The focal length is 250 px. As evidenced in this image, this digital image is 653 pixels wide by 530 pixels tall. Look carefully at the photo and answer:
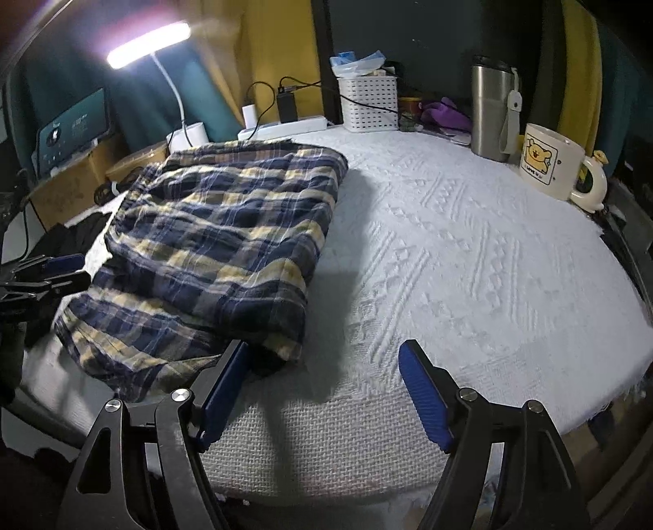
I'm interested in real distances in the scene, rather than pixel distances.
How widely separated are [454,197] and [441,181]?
0.118 ft

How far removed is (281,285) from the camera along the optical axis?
0.415ft

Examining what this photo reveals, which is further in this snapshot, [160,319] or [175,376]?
[160,319]

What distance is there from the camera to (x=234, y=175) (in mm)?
219

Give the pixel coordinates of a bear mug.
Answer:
(550,162)

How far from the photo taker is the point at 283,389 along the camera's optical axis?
0.116m

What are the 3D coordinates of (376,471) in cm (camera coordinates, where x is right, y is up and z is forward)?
(2.2, -8.3, 8.3)

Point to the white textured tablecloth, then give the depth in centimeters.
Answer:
[469, 265], 15.6 centimeters

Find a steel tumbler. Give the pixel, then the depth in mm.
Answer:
(492, 114), 241 mm

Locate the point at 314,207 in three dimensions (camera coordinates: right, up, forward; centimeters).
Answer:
(-0.8, 5.2, 17.9)

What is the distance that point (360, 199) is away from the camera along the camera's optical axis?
230 mm

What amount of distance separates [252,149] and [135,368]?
244 millimetres

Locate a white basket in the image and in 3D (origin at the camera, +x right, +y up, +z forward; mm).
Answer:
(369,102), at (79, 314, 363)

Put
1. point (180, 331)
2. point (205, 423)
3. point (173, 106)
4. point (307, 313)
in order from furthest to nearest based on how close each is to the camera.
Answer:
point (173, 106) → point (307, 313) → point (180, 331) → point (205, 423)

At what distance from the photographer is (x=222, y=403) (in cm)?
7.5

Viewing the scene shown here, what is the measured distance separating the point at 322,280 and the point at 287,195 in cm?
7.6

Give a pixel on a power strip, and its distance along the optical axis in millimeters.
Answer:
(285,126), 442 millimeters

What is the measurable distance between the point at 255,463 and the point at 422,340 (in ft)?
0.346

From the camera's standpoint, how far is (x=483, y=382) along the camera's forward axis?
0.102m

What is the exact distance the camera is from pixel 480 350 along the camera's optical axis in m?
0.114

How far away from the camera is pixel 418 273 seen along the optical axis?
0.516 ft

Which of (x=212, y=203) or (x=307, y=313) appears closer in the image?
(x=307, y=313)
